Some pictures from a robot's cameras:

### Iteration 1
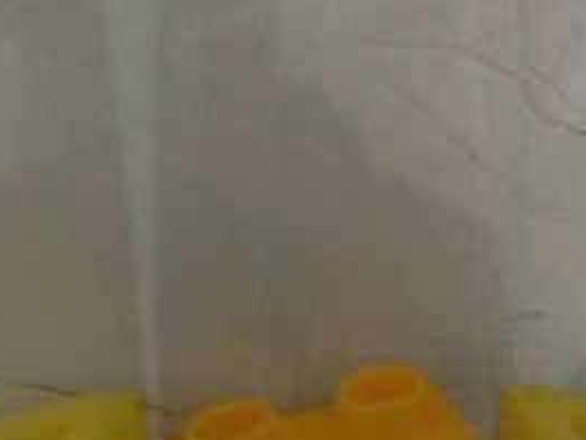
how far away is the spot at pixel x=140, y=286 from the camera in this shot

Roughly 0.093 m

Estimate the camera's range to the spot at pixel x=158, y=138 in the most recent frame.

Roughly 0.089 m

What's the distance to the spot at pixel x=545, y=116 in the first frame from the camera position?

Roughly 0.096 m


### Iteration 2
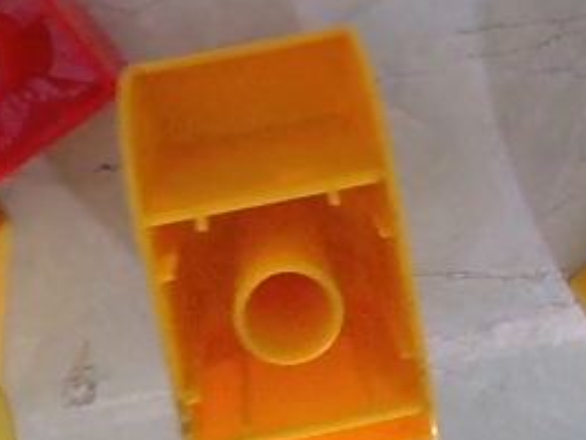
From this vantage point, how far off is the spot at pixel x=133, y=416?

Roughly 0.157 m

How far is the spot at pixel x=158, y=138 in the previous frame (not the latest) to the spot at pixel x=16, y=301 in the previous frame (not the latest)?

Roughly 0.022 m

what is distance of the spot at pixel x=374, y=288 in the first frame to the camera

Roughly 0.098 m


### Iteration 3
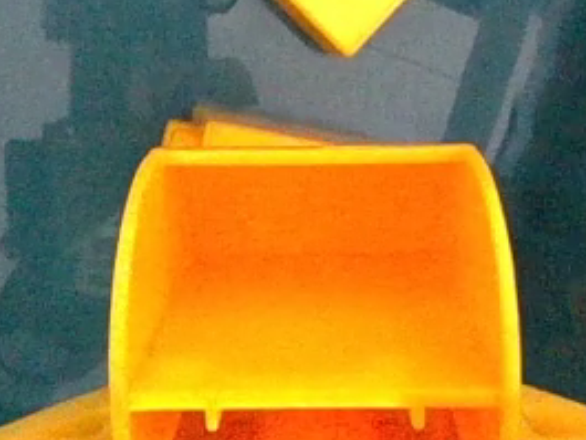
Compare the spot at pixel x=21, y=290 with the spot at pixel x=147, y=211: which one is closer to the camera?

The spot at pixel x=147, y=211

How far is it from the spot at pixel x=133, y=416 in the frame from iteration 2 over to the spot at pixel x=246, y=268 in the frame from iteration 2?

Roughly 0.060 m


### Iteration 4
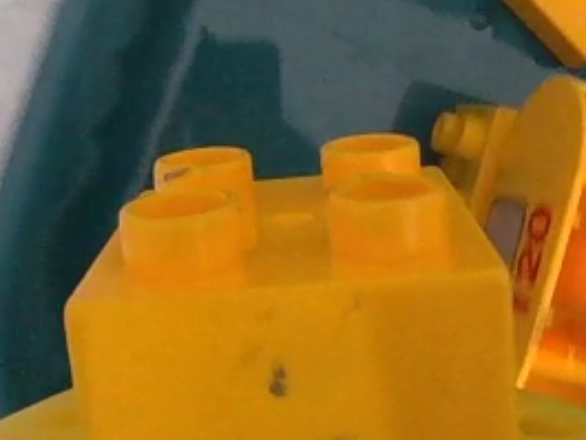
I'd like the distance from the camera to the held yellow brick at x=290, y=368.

Roughly 0.059 m


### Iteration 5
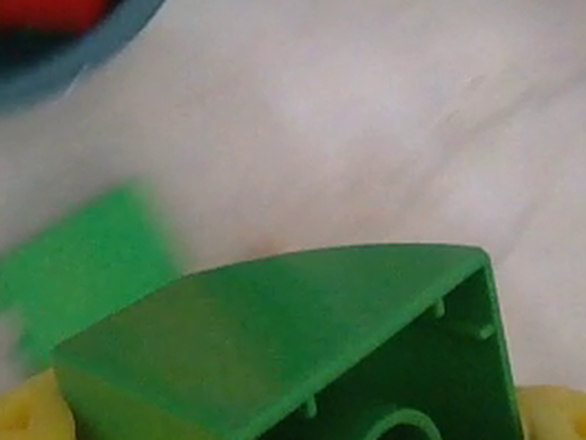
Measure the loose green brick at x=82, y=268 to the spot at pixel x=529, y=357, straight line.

Roughly 0.125 m

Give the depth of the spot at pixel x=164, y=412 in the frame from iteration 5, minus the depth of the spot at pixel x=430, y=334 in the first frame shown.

-0.030 m

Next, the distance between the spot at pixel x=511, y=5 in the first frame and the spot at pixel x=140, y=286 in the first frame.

Roughly 0.050 m

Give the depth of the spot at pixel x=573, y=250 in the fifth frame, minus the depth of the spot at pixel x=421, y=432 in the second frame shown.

0.130 m

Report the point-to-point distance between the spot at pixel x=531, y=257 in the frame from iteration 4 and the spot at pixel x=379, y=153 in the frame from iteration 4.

Roughly 0.077 m

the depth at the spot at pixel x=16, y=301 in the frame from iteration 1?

Roughly 0.091 m

